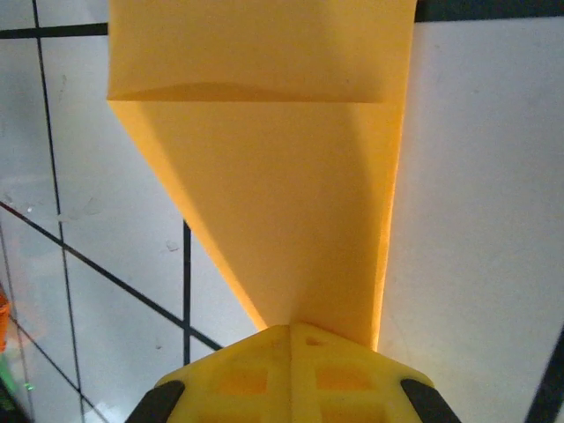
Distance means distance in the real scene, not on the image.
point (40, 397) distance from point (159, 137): 28.3 cm
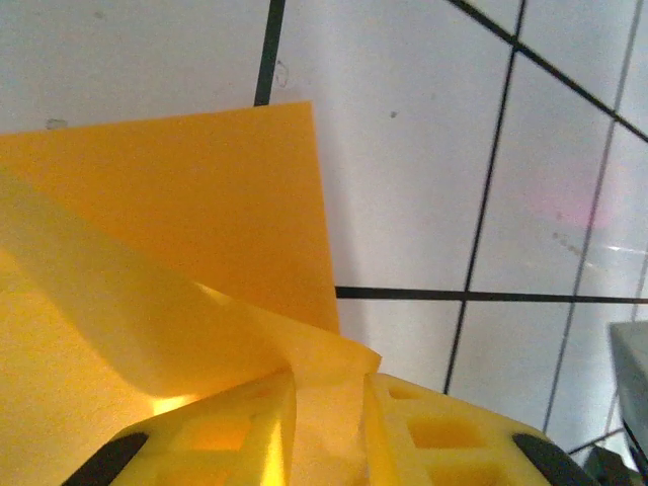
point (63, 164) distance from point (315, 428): 9.1 cm
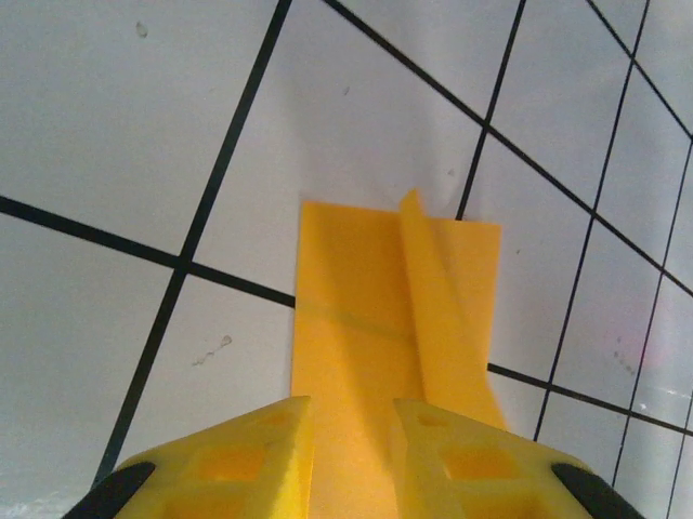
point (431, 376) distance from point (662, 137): 24.0 cm
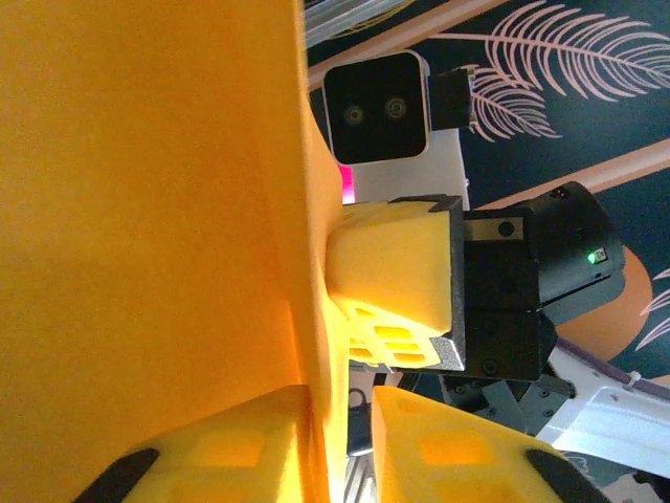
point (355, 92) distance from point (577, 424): 24.9 cm
